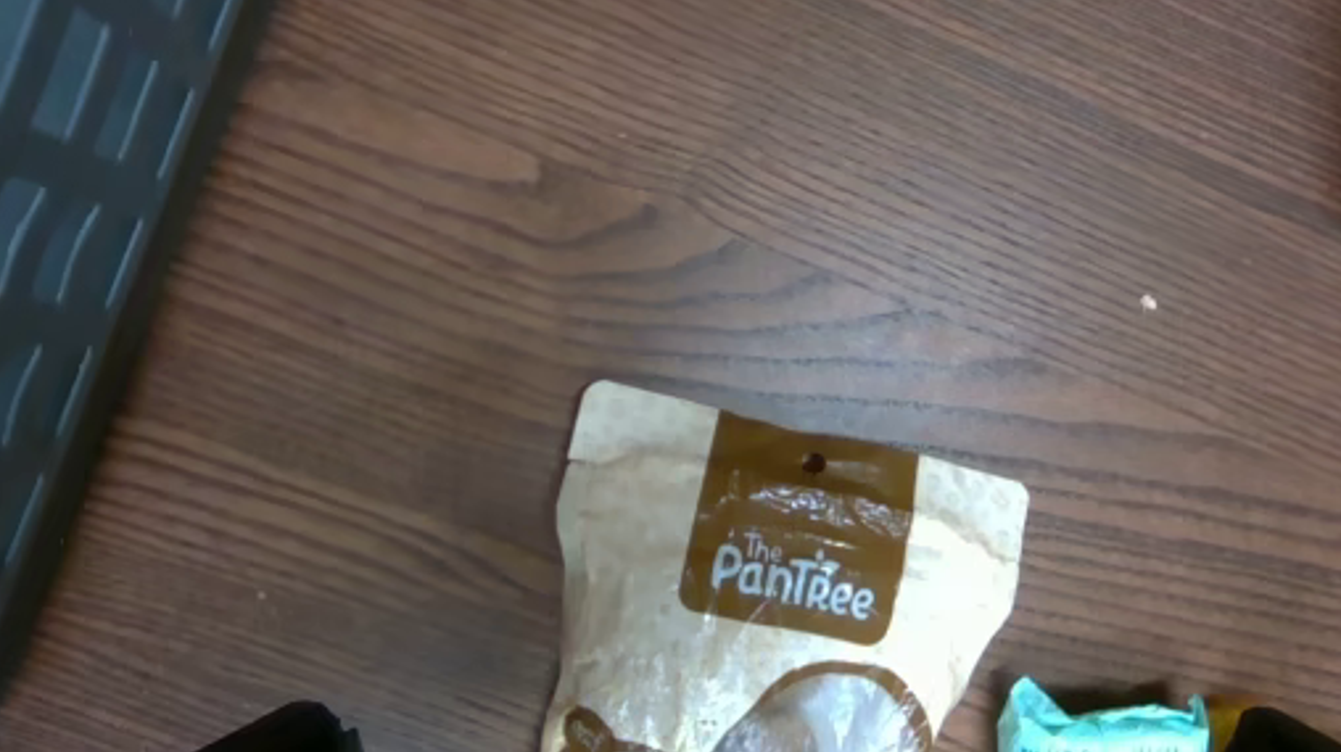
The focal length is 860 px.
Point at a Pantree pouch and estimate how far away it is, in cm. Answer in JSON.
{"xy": [793, 560], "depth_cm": 27.0}
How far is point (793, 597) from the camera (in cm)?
26.8
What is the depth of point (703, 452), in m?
0.28
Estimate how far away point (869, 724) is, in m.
0.28
